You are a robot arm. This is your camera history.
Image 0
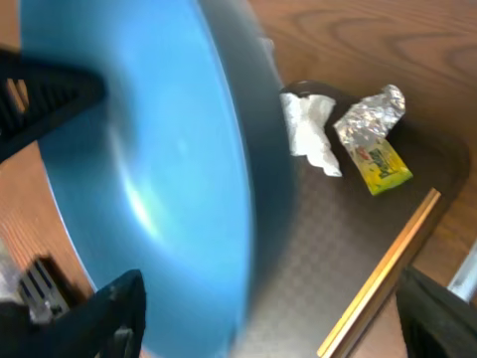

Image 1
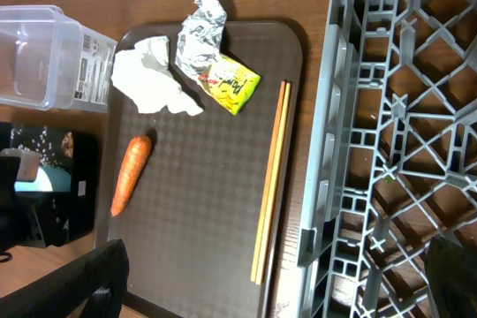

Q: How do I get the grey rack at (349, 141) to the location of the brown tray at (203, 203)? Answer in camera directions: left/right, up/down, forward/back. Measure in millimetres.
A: Left 171 mm, down 77 mm, forward 85 mm
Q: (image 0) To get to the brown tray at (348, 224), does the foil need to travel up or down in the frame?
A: Down
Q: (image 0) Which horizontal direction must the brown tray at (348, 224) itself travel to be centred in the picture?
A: Left
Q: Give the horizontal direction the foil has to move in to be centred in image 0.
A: Left
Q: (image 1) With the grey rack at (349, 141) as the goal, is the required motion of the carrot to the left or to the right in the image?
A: Right
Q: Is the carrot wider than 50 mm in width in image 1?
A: No
